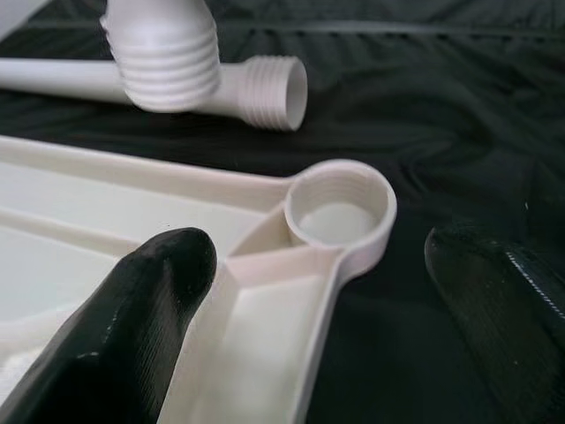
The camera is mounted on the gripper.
Which sits further from the lens, the surface at (479, 187) or the surface at (44, 147)? Format: JSON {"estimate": "surface at (44, 147)"}
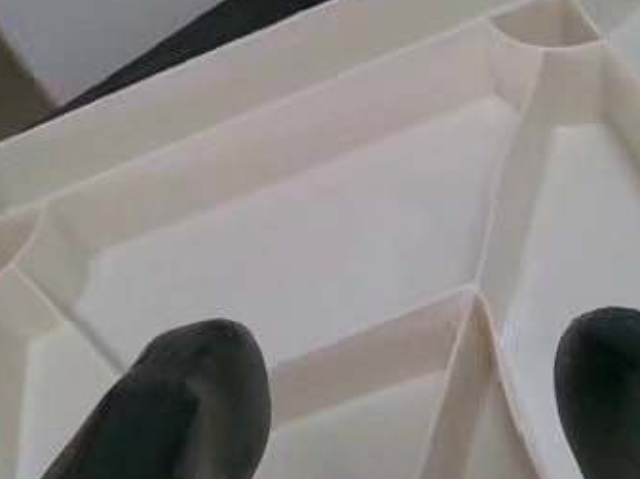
Which sits further from the lens, the surface at (566, 396) or the surface at (187, 185)? Format: JSON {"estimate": "surface at (187, 185)"}
